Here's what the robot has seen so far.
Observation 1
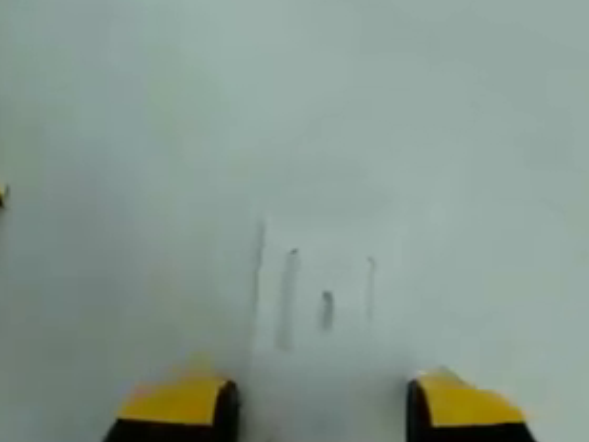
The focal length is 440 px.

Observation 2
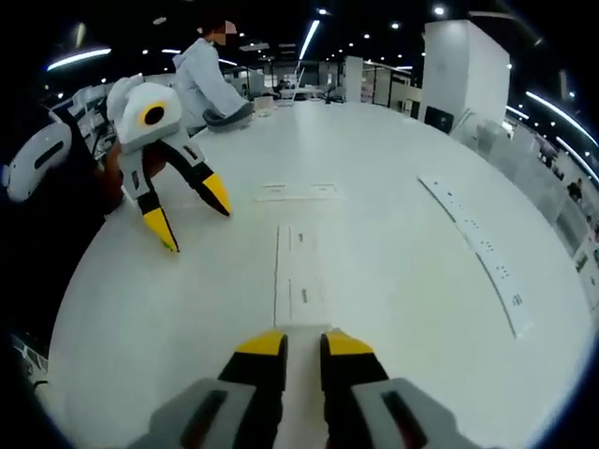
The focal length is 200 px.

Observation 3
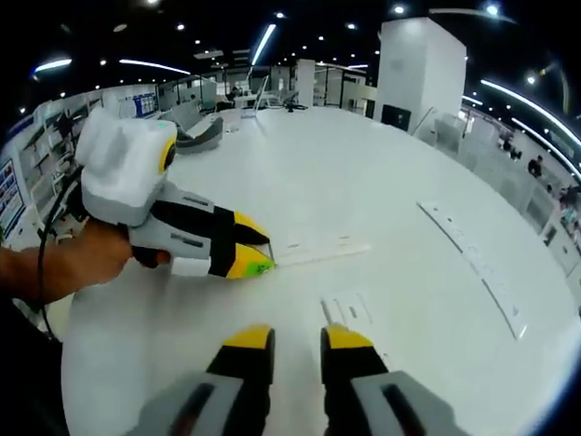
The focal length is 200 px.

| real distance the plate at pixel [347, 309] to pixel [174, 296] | 16.2 cm |
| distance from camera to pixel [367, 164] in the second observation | 31.5 cm |
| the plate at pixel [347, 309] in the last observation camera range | 15.1 cm |
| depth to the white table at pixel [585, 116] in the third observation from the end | 13.1 cm |
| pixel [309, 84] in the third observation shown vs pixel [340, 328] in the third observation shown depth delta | 478.4 cm |
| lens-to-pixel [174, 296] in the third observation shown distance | 15.4 cm |
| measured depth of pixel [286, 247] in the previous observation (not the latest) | 17.8 cm |
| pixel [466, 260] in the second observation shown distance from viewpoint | 16.0 cm |
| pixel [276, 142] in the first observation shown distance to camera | 13.4 cm |
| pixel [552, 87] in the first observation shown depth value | 13.3 cm |
